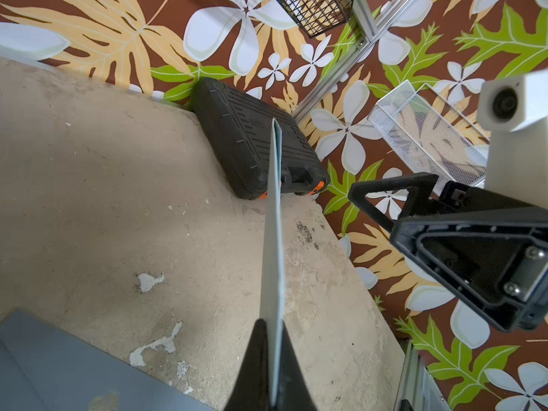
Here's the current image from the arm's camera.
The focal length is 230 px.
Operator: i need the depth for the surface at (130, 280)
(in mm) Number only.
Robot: 262
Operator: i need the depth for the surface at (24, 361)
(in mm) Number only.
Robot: 181
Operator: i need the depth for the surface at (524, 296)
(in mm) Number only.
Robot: 125
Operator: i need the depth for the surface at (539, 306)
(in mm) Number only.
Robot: 130
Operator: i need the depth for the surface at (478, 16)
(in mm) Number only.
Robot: 543
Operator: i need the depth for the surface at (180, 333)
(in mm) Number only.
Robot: 270
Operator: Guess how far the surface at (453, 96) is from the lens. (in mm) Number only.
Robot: 577
